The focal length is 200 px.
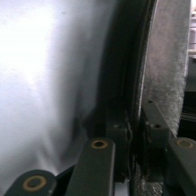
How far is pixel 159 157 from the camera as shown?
0.075 metres

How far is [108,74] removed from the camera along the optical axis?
106 mm

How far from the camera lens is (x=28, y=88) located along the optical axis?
0.218 feet

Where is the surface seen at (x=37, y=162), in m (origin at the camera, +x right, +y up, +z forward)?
(-0.023, -0.025, 0.076)

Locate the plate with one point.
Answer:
(165, 61)

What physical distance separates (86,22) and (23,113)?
0.158 ft

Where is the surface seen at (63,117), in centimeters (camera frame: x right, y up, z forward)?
(-1.5, -0.8, 8.5)

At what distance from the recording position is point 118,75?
10.3 cm

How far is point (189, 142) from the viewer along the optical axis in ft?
0.224

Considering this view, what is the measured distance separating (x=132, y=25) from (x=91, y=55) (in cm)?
4.0

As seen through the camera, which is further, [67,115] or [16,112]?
[67,115]

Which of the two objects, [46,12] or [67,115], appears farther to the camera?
[67,115]

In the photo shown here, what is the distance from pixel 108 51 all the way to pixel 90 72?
20 mm

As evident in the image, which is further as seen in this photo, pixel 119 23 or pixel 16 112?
pixel 119 23

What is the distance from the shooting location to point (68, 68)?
0.270ft

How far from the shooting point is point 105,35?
103 mm

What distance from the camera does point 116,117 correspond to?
83 millimetres
